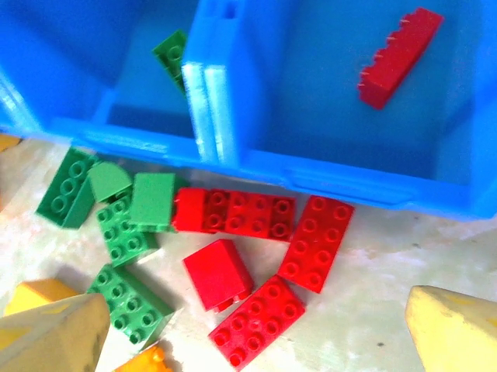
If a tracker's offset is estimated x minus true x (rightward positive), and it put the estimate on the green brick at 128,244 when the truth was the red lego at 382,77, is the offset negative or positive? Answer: negative
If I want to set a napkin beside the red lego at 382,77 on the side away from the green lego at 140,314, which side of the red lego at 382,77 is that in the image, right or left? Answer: right
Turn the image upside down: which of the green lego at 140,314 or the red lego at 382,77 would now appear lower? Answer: the red lego
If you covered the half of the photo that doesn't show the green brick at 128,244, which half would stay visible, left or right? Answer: left
